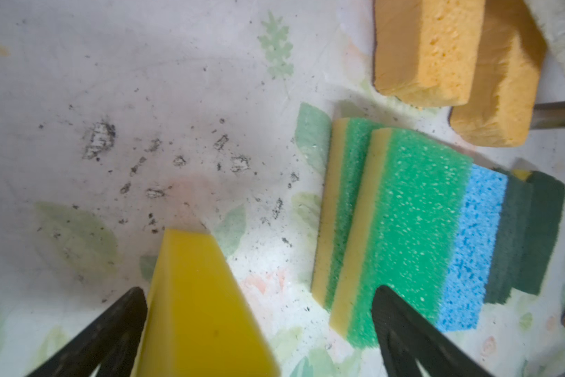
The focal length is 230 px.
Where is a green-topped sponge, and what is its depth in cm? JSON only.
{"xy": [351, 130], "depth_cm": 14.4}
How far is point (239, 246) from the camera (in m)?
0.142
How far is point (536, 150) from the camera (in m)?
0.266
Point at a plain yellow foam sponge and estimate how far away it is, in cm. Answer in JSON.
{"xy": [430, 1], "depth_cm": 13.7}
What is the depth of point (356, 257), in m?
0.133
